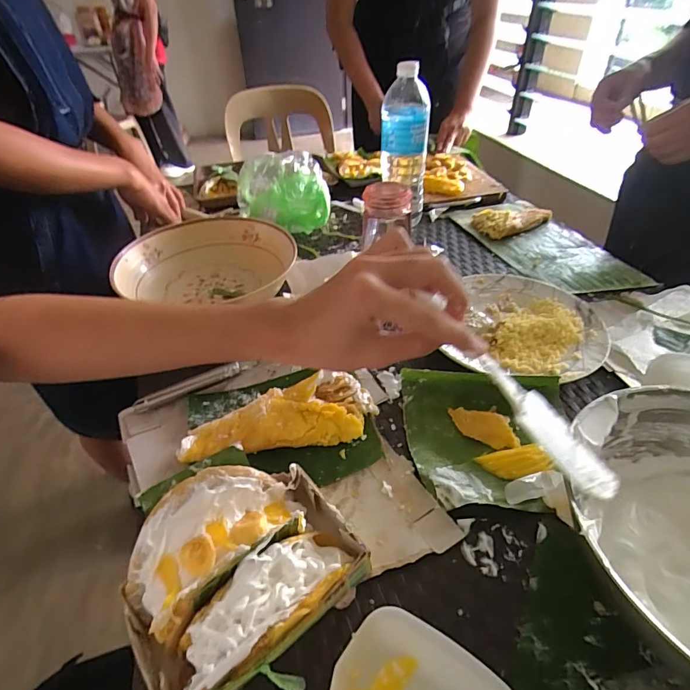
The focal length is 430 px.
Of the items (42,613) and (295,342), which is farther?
(42,613)

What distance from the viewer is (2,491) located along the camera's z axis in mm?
1237

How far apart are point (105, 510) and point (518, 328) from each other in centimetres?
115.8

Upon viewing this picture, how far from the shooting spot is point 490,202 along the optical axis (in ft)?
2.895

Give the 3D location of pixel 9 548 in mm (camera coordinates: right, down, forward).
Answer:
(-845, 515, 1119)

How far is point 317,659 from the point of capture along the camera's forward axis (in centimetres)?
29.8

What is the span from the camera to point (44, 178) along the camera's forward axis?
0.580 meters

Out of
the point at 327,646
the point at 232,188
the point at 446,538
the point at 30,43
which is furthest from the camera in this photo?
the point at 232,188

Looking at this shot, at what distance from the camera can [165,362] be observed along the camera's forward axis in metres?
0.348

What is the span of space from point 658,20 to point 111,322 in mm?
2084

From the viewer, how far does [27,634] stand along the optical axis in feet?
3.334

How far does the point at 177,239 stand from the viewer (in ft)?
2.285

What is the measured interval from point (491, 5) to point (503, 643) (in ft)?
4.856

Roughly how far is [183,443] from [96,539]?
952mm

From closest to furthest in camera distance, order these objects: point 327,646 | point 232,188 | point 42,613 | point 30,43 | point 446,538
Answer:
point 327,646
point 446,538
point 30,43
point 232,188
point 42,613

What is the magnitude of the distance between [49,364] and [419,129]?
24.23 inches

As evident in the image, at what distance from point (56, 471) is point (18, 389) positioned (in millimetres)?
436

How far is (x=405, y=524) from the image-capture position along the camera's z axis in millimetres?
372

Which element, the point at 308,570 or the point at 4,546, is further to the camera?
the point at 4,546

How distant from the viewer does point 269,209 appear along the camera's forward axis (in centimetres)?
75.9

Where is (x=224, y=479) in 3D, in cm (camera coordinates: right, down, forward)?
(-9.5, 10.6, 34.4)

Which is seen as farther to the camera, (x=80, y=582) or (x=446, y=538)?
(x=80, y=582)

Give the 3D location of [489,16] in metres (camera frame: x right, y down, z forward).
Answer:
(0.397, -0.901, 1.174)
